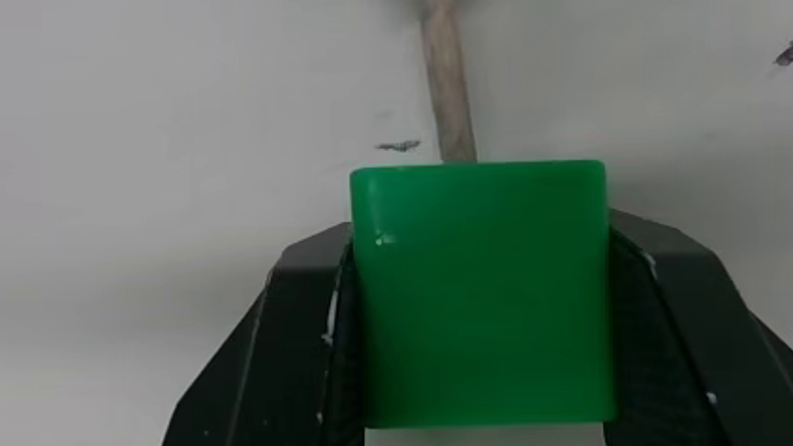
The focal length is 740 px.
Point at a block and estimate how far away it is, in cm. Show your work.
Location: (482, 288)
Edges: (479, 164), (487, 425)
Size in pixels = sqrt((487 - 479)^2 + (425 - 164)^2) = 261 px
Physical size ≈ 2.8 cm
Distance from the camera = focal length * physical size / size in pixels = 740 * 2.8 / 261 = 7.9 cm
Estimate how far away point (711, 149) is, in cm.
10.9
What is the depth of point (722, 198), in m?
0.11
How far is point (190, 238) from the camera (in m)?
0.11
